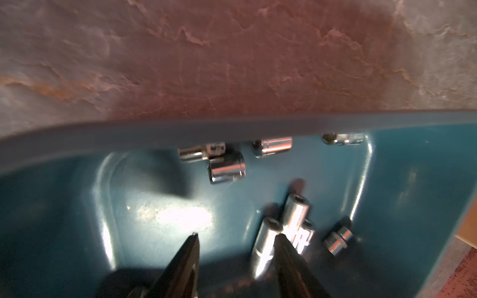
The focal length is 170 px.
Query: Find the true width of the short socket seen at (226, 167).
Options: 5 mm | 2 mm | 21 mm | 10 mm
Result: 21 mm
